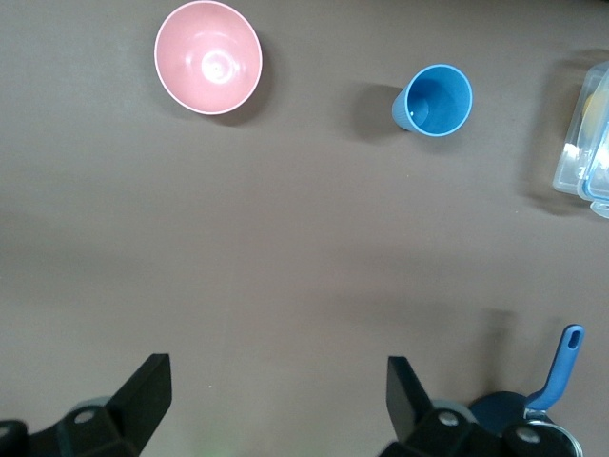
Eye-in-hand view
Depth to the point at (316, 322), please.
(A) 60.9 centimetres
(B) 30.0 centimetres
A
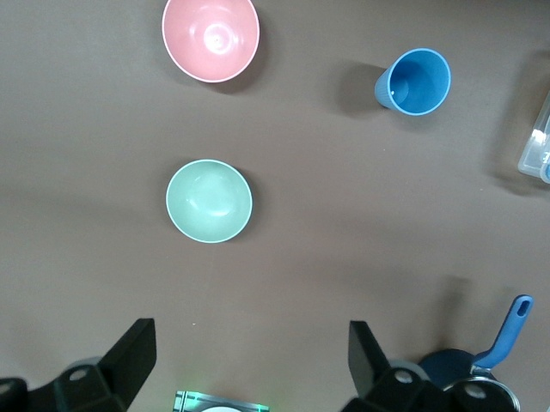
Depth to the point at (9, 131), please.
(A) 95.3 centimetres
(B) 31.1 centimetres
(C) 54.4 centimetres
C
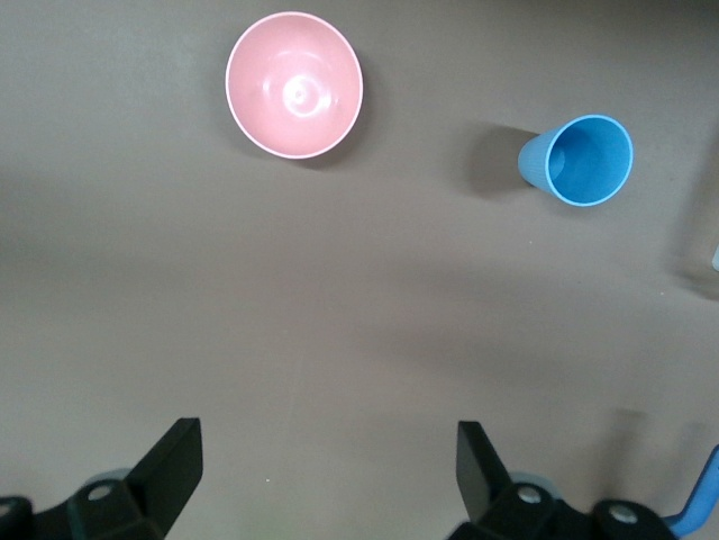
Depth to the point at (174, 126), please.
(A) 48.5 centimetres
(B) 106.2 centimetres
A
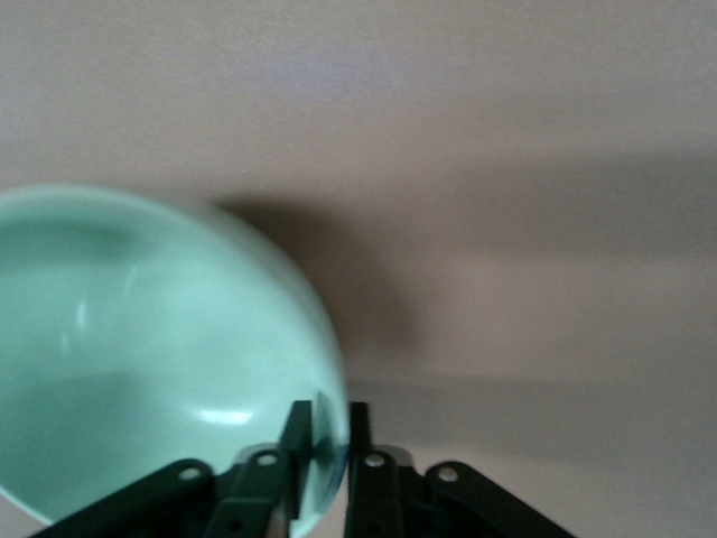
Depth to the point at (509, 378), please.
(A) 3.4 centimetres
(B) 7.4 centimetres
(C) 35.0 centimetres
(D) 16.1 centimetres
D
